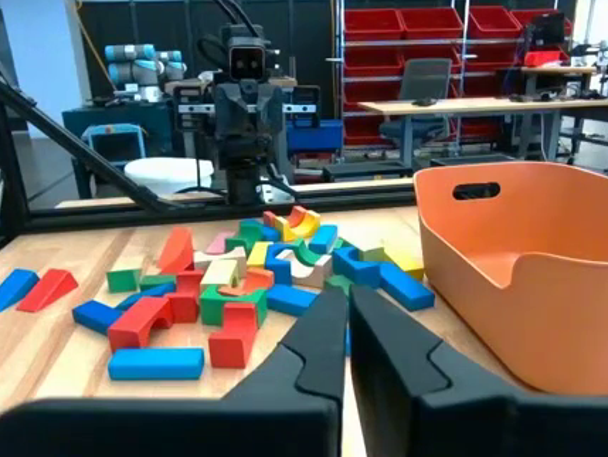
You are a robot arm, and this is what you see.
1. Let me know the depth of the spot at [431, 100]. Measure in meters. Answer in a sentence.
The estimated depth of the spot at [431, 100] from the camera is 3.39 m.
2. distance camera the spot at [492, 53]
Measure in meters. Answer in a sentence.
The distance between the lens and the spot at [492, 53] is 3.70 m.
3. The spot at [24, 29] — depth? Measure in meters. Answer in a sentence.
Measured from the camera, the spot at [24, 29] is 4.42 m away.
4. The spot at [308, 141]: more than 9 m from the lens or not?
no
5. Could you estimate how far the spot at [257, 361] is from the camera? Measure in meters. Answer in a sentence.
The spot at [257, 361] lies at roughly 0.38 m from the camera.
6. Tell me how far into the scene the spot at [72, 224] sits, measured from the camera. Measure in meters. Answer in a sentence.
In camera coordinates, the spot at [72, 224] has a depth of 0.72 m.
